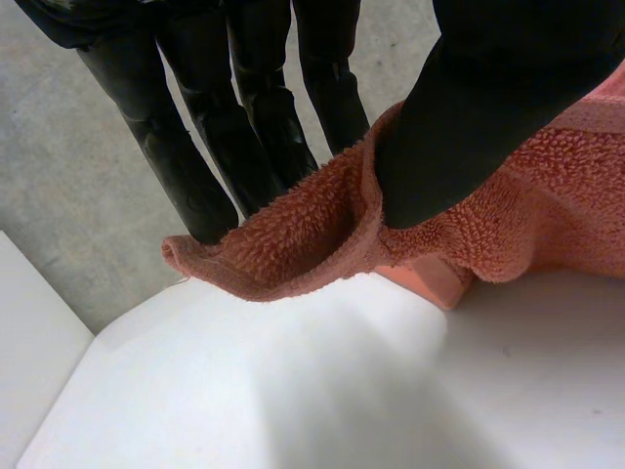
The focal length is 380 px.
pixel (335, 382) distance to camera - 0.248 m
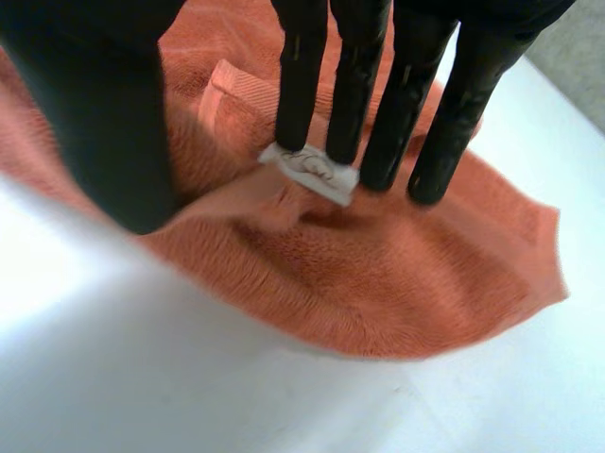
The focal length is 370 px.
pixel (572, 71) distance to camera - 0.522 m
